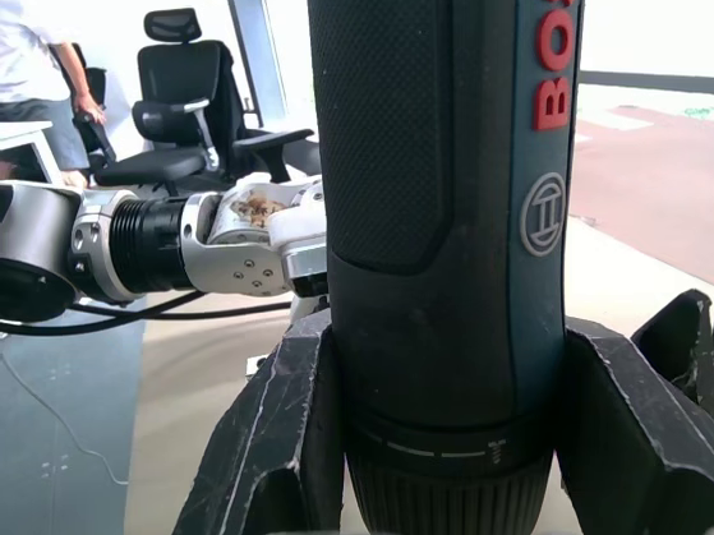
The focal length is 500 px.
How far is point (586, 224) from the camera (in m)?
0.479
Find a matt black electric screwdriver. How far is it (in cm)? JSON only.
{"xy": [447, 64], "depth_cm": 5.7}
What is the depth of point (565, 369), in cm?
8.1
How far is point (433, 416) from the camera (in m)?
0.073
